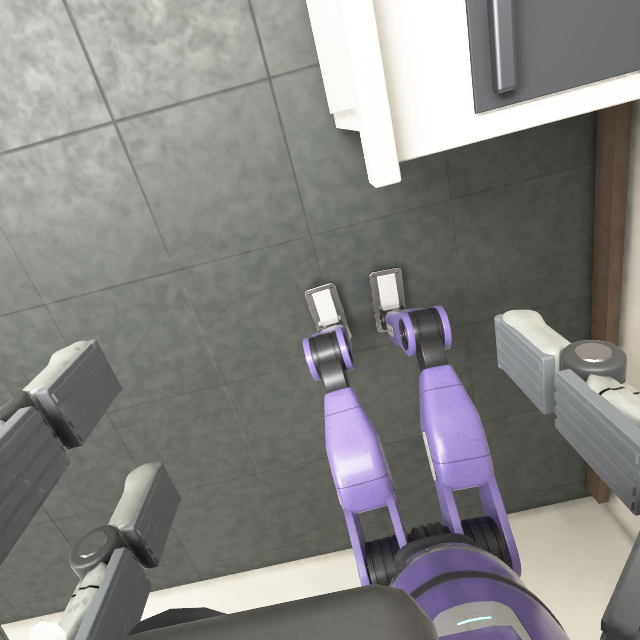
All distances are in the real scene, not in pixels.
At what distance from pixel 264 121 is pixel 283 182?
161mm

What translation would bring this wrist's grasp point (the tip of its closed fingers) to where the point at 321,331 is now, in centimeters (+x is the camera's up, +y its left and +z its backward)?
(-0.6, -0.5, -91.6)

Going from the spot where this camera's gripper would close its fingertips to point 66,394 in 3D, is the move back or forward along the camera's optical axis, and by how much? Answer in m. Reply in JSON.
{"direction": "back", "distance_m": 0.032}

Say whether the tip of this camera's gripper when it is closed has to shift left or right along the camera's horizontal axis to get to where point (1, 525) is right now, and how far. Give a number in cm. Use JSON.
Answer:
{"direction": "left", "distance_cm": 6.6}

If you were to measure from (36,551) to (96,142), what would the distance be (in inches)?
64.72

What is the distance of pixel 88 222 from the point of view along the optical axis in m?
1.22

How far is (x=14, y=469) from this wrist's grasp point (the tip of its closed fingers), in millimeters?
88

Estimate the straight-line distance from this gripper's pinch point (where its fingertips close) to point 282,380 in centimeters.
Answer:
134.0

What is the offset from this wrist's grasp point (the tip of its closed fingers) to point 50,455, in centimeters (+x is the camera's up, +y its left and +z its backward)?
(-1.2, 6.7, 4.4)

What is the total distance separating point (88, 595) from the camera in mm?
117

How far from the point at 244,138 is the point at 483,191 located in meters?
0.69

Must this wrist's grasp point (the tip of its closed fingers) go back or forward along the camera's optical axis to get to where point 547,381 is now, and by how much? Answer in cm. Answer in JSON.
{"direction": "back", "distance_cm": 3.2}

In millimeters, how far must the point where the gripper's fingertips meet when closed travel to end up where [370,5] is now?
247

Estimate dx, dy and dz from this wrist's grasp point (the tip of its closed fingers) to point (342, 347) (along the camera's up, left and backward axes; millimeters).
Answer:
(-33, -47, -713)

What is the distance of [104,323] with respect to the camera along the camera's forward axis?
135.0 cm

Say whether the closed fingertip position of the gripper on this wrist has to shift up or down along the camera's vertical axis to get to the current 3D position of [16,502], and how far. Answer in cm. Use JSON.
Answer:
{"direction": "down", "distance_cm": 1.8}

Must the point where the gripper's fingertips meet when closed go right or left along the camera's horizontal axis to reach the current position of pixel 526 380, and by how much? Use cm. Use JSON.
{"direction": "right", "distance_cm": 6.4}

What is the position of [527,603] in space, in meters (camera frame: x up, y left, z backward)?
(-0.321, -0.235, -0.485)

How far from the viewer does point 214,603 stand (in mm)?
1777

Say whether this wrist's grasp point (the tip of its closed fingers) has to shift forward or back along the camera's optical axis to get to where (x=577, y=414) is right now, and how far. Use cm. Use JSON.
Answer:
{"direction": "back", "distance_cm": 4.7}
